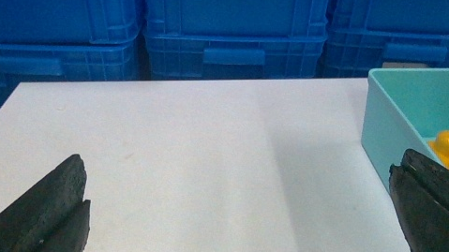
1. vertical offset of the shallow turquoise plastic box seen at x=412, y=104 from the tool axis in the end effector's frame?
down: 19.8 cm
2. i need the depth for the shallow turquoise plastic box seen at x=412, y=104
46.3 cm
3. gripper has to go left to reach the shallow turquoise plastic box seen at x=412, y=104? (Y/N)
N
